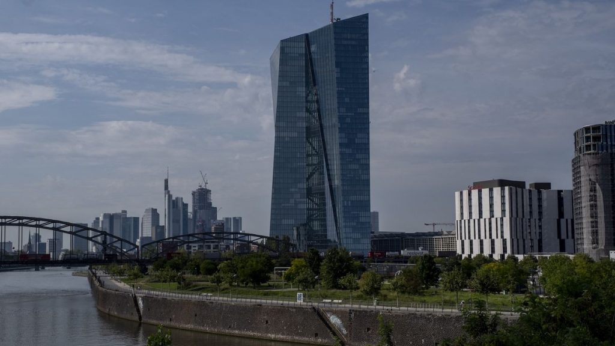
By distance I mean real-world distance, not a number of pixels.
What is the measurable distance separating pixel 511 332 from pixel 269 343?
1740 inches

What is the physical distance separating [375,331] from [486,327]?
99.7 feet

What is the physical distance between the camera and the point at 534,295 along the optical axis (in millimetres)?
37625

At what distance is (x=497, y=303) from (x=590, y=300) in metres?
41.1

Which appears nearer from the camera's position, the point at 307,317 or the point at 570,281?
the point at 570,281

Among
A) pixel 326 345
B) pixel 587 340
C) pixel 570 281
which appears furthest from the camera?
pixel 326 345

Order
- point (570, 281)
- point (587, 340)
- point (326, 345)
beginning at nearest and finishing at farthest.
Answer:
1. point (587, 340)
2. point (570, 281)
3. point (326, 345)

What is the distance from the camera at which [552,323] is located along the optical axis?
35281 millimetres

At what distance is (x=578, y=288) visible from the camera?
3850 cm

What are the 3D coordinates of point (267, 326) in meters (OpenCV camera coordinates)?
(-4.33, 16.63, 77.19)

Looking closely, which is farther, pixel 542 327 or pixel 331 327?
pixel 331 327

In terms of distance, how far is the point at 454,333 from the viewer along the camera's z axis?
203ft

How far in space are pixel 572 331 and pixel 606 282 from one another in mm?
20517

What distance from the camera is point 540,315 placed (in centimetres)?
3509

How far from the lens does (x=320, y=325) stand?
2847 inches

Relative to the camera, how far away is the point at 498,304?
7544cm

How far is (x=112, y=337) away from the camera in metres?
79.7

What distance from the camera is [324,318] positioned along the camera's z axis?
72312 mm

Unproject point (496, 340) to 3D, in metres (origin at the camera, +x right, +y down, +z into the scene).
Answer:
(8.68, 7.72, 32.75)

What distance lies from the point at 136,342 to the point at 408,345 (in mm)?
30166

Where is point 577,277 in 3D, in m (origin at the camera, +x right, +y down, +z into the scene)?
(15.75, 6.11, 41.56)

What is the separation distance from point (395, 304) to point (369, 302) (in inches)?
197
